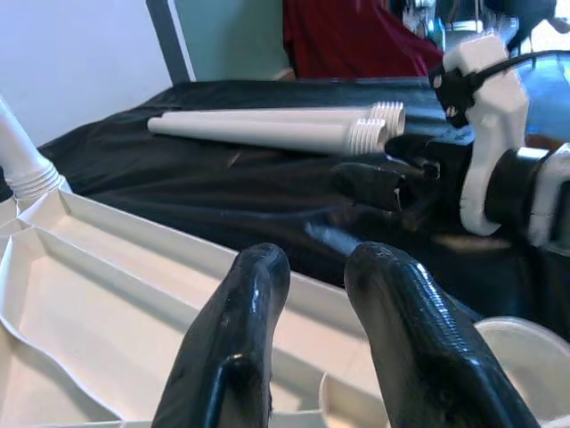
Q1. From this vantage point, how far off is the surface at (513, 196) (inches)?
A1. Roughly 8.4 in.

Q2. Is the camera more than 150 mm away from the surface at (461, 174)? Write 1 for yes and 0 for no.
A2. 1

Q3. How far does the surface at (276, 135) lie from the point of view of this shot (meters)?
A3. Roughly 0.455 m.

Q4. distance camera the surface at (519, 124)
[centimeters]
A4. Roughly 21.4 cm.

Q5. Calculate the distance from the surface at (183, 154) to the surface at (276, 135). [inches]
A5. Roughly 5.2 in.

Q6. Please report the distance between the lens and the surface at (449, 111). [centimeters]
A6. Roughly 22.6 cm.

